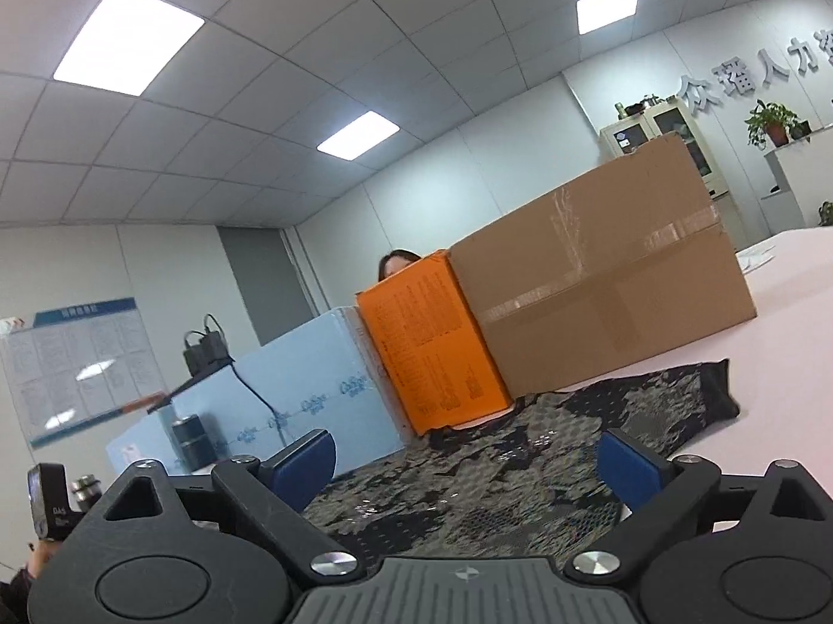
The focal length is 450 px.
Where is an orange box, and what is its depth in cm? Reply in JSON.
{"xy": [423, 329], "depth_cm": 76.4}
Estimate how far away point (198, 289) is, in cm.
331.3
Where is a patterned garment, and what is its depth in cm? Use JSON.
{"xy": [513, 485], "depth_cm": 41.7}
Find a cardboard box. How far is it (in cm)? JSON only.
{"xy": [615, 270], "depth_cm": 61.1}
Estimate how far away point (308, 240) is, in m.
4.80
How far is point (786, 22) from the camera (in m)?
2.94
